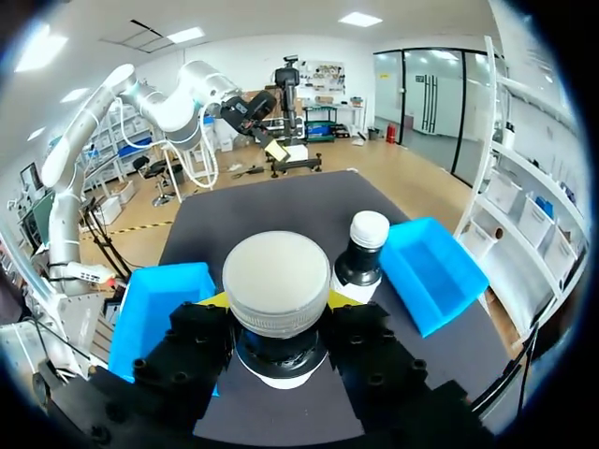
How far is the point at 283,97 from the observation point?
2206 millimetres

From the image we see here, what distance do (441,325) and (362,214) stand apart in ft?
0.76

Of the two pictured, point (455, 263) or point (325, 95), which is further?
point (325, 95)

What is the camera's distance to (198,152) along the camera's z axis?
3.12 metres

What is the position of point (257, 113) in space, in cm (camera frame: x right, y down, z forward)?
(-6.6, -22.5, 37.7)

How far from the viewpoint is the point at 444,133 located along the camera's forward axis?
2.61 meters

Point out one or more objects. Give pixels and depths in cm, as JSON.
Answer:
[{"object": "cap", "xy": [276, 281], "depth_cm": 7.2}]

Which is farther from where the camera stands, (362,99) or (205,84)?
(362,99)

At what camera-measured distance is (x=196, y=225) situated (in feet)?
1.73

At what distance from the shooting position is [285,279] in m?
0.07

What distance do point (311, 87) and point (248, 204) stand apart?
4287 millimetres

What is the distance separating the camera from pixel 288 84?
2031mm

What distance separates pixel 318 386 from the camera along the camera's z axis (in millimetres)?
203

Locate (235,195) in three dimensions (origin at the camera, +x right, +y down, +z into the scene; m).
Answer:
(-0.179, -0.078, 0.648)

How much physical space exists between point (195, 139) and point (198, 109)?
94 mm

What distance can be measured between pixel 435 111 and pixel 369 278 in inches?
165.95

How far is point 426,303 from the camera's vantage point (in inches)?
9.53

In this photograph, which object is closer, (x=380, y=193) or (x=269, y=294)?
(x=269, y=294)
